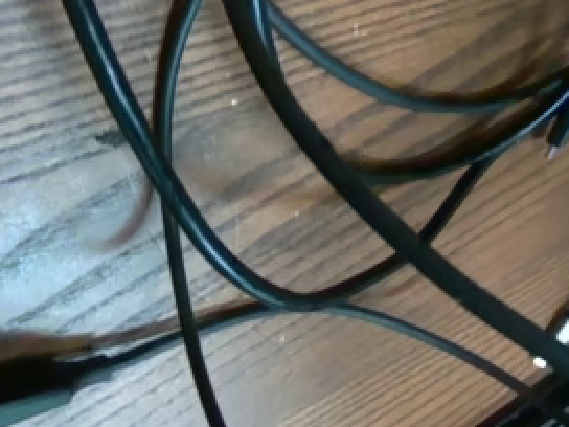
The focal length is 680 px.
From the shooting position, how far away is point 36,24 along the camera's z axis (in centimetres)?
13.3

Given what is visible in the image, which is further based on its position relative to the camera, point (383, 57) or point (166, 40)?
point (383, 57)

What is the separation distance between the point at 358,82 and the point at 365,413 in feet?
0.455

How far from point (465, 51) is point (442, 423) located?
177 mm

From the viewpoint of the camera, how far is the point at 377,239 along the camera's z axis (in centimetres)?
21.4

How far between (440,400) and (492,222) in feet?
0.292

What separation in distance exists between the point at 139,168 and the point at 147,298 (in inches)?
1.46

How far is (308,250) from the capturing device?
0.200 meters

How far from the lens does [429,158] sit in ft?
0.686

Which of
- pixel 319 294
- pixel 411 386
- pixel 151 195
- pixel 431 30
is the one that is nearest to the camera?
pixel 151 195

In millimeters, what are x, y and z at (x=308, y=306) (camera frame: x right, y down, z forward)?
(8, 28, 203)

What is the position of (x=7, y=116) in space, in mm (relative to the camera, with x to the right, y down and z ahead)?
(-54, -19, 139)

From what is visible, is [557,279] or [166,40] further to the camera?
[557,279]

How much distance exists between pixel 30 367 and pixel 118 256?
3.4 cm

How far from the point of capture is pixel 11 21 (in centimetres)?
13.1

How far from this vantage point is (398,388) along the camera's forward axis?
0.264m

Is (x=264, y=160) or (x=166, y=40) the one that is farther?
(x=264, y=160)

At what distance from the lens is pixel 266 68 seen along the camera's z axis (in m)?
0.144

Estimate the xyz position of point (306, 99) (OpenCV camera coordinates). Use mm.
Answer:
(6, -29, 174)

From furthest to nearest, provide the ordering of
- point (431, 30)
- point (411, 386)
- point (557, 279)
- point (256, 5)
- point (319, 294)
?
point (557, 279) → point (411, 386) → point (319, 294) → point (431, 30) → point (256, 5)

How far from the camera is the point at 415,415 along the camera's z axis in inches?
11.08

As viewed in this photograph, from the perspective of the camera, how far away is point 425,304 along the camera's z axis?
246 mm
